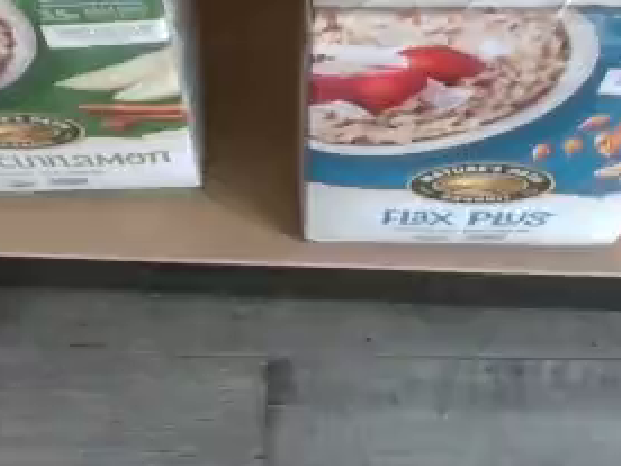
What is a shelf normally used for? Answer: Holding and displaying things
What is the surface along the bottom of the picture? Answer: A gray wood-look floor
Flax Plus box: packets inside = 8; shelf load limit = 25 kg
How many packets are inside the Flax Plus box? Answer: There are 8 packets inside the Flax Plus box.
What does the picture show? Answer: Two boxes of oatmeal or cereal, one green and white and one blue and white, stand on a brown shelf above a gray wood-look floor.
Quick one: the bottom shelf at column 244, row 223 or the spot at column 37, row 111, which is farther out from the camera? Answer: Of the pair the spot at column 37, row 111 and the bottom shelf at column 244, row 223, the one farther out is the bottom shelf at column 244, row 223.
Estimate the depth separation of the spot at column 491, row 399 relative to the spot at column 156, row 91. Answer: The camera's distance to the spot at column 491, row 399 is greater than its distance to the spot at column 156, row 91 by 16.9 centimetres.
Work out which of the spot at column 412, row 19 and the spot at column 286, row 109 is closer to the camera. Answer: The spot at column 412, row 19 and the spot at column 286, row 109 differ in depth, and the closer of them is the spot at column 412, row 19.
